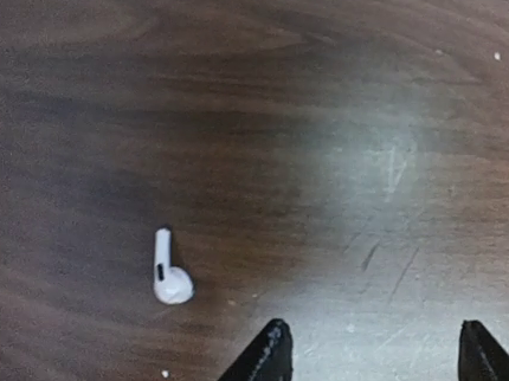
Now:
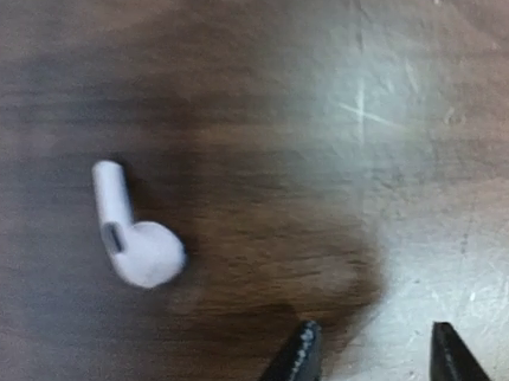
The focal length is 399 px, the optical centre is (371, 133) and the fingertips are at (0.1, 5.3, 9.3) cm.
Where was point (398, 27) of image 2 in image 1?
[416, 65]
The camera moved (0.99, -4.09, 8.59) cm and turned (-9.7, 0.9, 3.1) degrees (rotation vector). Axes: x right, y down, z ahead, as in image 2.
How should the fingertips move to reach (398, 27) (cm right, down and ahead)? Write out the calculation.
Same point in image 1: (416, 65)
Lens distortion: small
Corrected for the turn = (416, 65) rotated by (9.7, -0.9, -3.1) degrees = (406, -9)
Parallax in y = -9 − 27 = -36 px
Pixels from centre = -9 − 133 = -142 px
Depth = (focal length × move down − pixels from centre × move ahead) ÷ parallax = (399 × (-4.09) − (-142) × 8.59) ÷ (-36) = (-1631.91 − (-1219.78)) ÷ (-36) = -412.13 ÷ (-36) = 11.4 cm
Right of the camera = (x − centre x) × depth ÷ focal length = (398 − 371) × 11.4 ÷ 399 = 0.8 cm
Down from the camera = (y − centre y) × depth ÷ focal length = (27 − 133) × 11.4 ÷ 399 = -3.0 cm
Offset = (right, down, depth) − fingertips = (0.8, -3.0, 11.4) − (0.1, 5.3, 9.3) = (0.7, -8.3, 2.1) cm
If I closed now, would that point be between the fingertips? no
